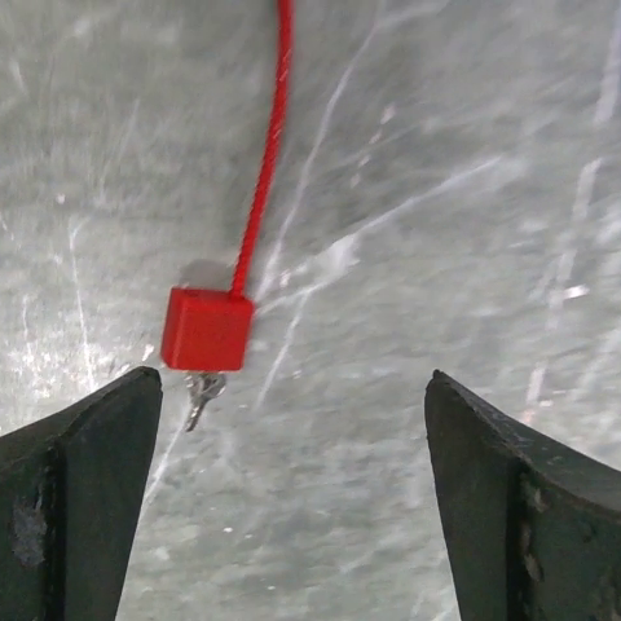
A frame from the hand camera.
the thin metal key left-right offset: Left by 44 mm
